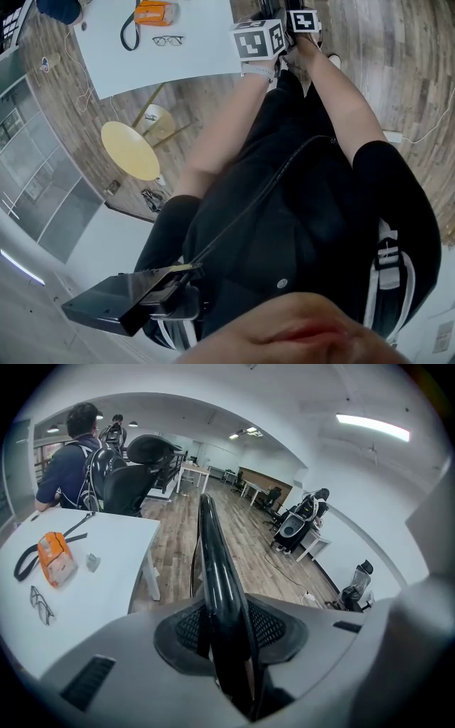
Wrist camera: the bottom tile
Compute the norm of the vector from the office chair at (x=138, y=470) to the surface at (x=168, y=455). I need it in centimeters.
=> Roughly 16.3 centimeters in a straight line.
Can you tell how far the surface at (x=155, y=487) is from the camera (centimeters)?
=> Approximately 219.5 centimeters.
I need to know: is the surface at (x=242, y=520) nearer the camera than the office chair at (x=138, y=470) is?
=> no
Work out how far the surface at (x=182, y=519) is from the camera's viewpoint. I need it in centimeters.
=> Depth: 181.1 centimeters.
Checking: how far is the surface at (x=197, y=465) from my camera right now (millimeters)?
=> It's about 3128 millimeters away.
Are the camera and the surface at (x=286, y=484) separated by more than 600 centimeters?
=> no
